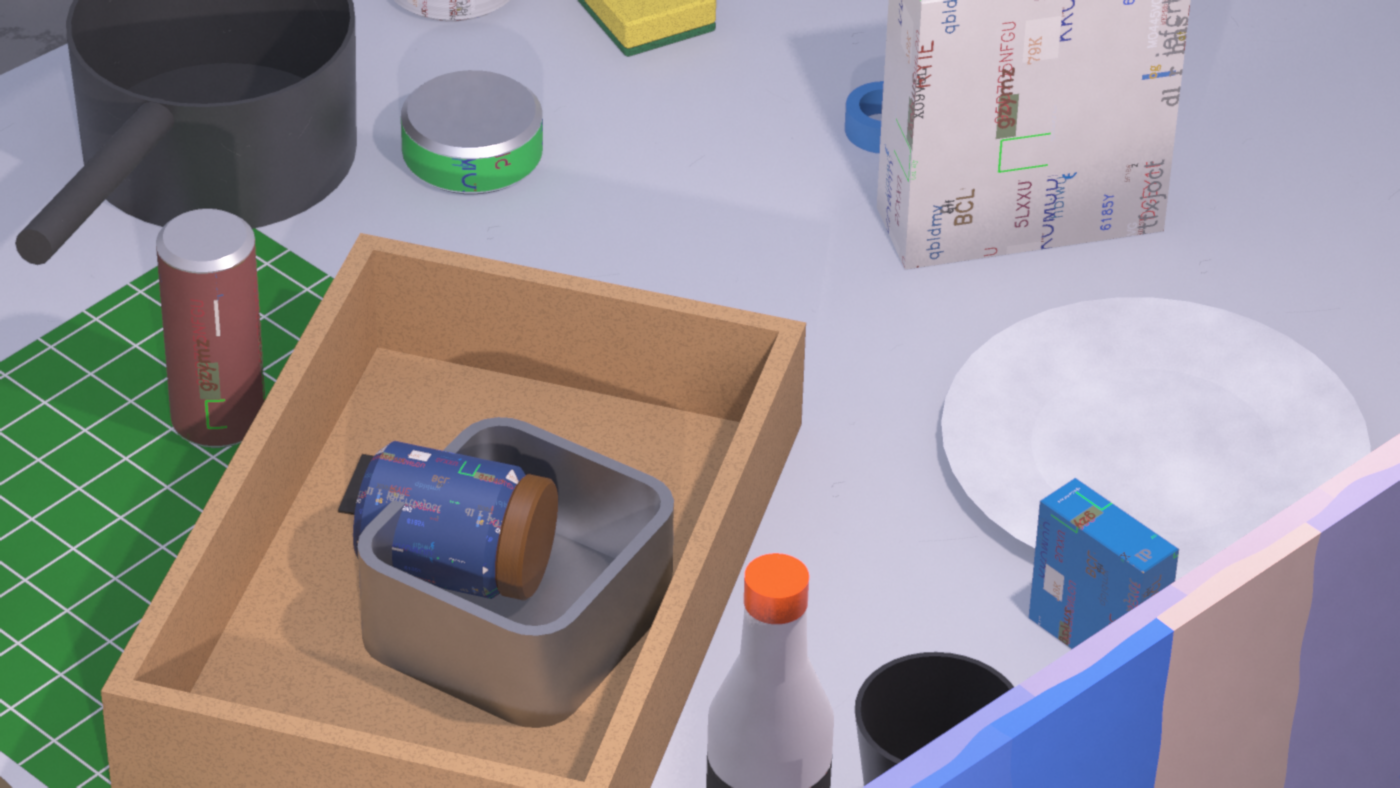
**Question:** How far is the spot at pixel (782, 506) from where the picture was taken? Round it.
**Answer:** 233 cm

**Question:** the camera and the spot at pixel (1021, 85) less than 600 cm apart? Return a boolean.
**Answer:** true

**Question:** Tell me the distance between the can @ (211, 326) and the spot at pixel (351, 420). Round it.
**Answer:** 12 cm

